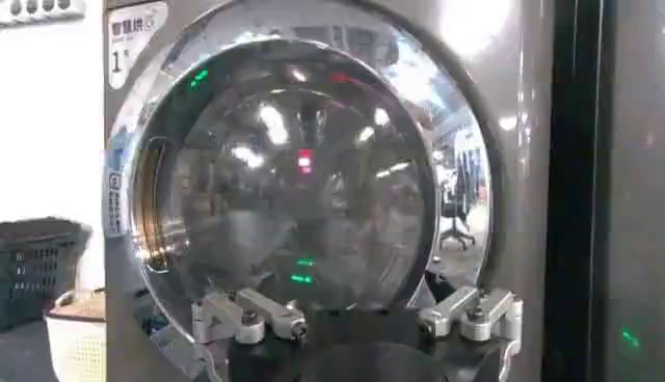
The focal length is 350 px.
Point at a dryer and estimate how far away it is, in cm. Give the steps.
Position in the image: (328, 128)
Edges: (105, 190), (546, 190)
Size in pixels = 546 − 105 = 441 px
Real size ≈ 62.9 cm
Depth = focal length × real size / size in pixels = 350 × 62.9 / 441 = 49.9 cm
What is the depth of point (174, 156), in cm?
54.0
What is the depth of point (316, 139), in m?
0.496
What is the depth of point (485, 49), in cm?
44.3
